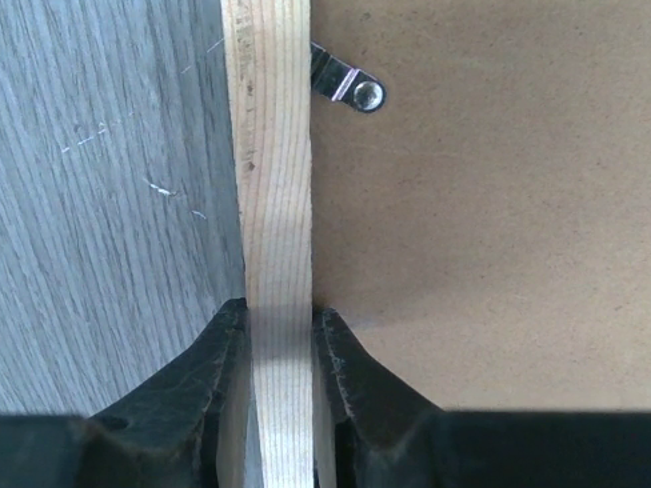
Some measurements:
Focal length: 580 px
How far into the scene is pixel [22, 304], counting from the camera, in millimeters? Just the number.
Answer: 150
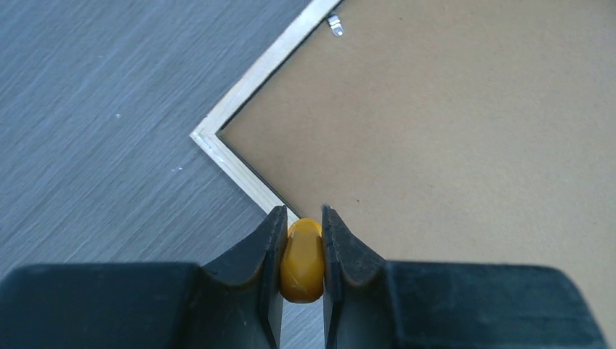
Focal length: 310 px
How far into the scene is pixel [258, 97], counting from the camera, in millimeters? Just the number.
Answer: 246
